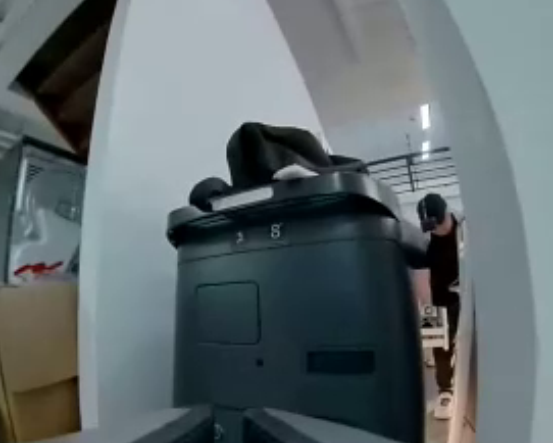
In camera coordinates, point column 337, row 109 has a depth of 6.17 meters.
For point column 198, row 72 versus point column 335, row 19, the deeper object is point column 335, row 19.
From the camera, point column 270, row 156 is more distant than point column 443, row 27 by 0.45 meters.
The camera is separated from point column 154, row 405 by 0.72 meters.
